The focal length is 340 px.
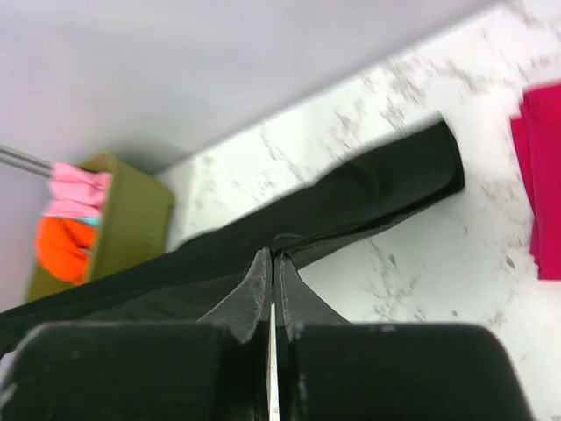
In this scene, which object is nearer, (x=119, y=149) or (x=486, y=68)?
(x=486, y=68)

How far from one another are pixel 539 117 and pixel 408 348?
429 millimetres

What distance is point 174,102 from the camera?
2.088 feet

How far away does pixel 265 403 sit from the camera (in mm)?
69

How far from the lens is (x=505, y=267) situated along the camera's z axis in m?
0.37

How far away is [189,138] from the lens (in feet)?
2.44

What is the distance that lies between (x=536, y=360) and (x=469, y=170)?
0.704 feet

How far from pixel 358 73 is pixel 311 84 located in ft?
0.27

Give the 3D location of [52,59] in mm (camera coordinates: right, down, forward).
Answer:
(-358, -240, 535)

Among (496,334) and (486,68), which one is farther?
(486,68)

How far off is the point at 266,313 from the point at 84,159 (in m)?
0.88

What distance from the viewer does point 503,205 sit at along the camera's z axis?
385mm

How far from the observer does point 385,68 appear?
0.54m

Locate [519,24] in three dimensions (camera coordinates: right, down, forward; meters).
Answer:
(0.308, -0.238, 0.435)

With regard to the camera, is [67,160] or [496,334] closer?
[496,334]

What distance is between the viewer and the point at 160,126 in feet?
2.31

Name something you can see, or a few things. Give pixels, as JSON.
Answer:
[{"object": "black shirt", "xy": [351, 197]}]

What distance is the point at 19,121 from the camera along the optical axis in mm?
673
